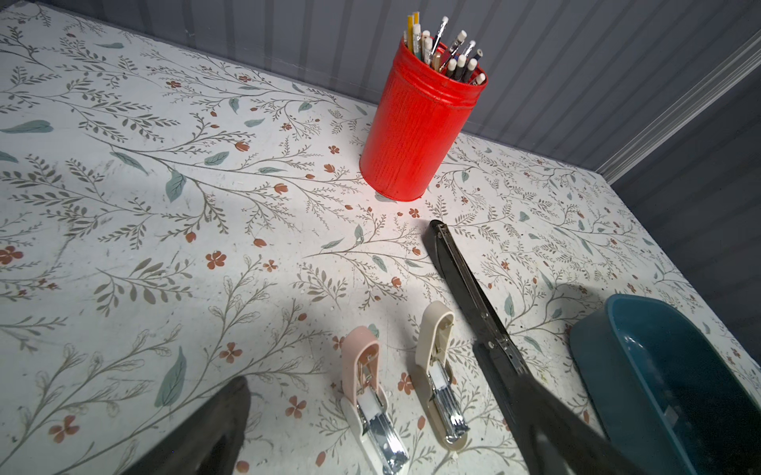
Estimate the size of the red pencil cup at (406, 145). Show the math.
Real span ≈ 15.0 cm
Endpoints: (385, 195), (439, 73)
Apparent span = sqrt((439 - 385)^2 + (195 - 73)^2) = 133 px
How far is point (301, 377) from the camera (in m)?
0.210
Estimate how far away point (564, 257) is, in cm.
43.0
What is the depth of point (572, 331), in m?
0.324
